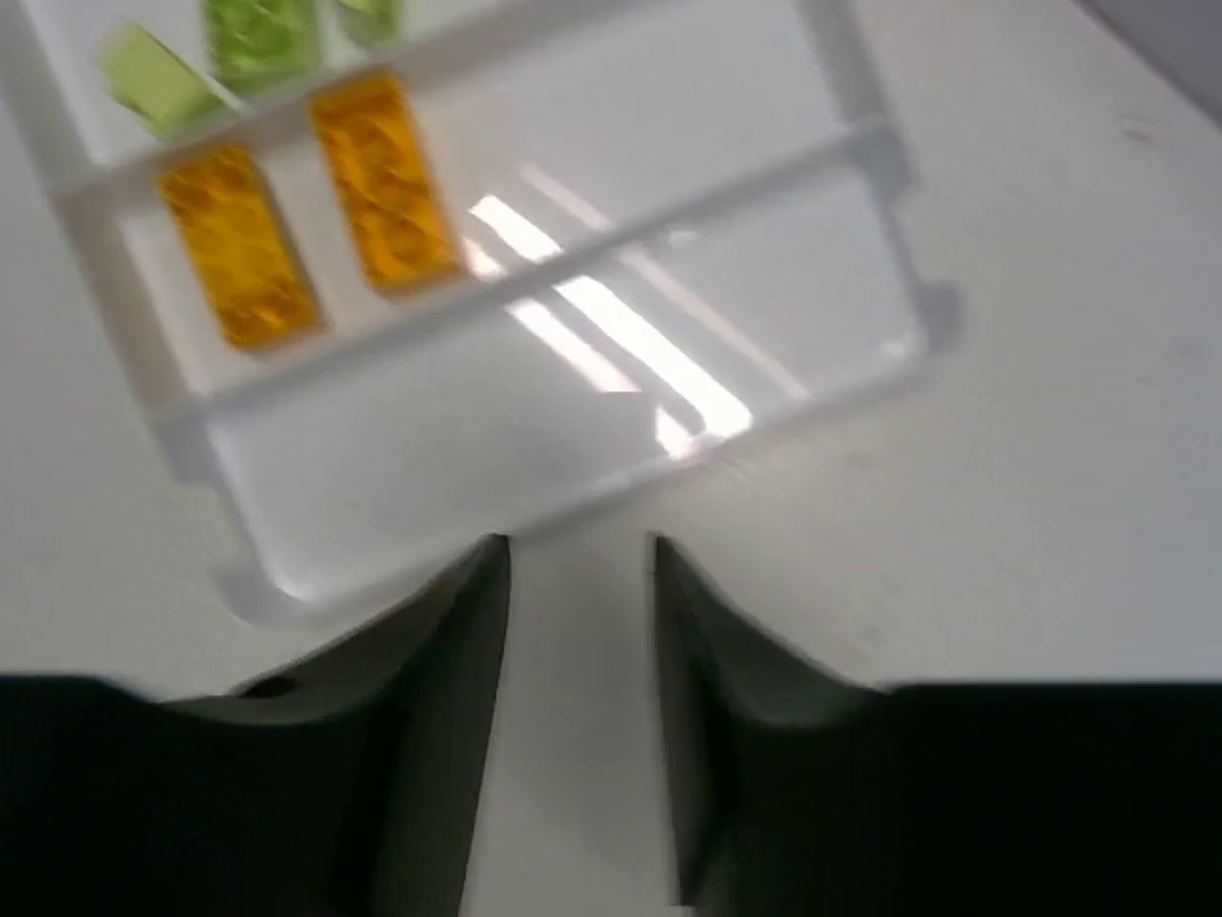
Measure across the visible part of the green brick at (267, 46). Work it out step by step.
Actual span ≈ 3.4 cm
Endpoints: (210, 46), (317, 46)
Span in pixels = 317 − 210 = 107 px
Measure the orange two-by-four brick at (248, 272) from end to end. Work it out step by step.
Actual span ≈ 6.7 cm
Endpoints: (198, 157), (279, 340)
Span in pixels = √((279 − 198)² + (340 − 157)²) = 200 px
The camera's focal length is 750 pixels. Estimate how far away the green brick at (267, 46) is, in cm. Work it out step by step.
Depth = focal length × actual span / span in pixels = 750 × 3.4 / 107 = 23.8 cm
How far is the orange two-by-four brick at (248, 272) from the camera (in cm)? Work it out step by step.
Depth = focal length × actual span / span in pixels = 750 × 6.7 / 200 = 25.1 cm
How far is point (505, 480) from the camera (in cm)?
27.7
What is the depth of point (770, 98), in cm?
26.8
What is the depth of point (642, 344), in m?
0.28
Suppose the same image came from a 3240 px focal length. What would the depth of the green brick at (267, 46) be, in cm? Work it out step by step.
Depth = focal length × actual span / span in pixels = 3240 × 3.4 / 107 = 103.0 cm
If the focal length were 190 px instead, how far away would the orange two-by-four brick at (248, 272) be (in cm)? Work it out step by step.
Depth = focal length × actual span / span in pixels = 190 × 6.7 / 200 = 6.4 cm
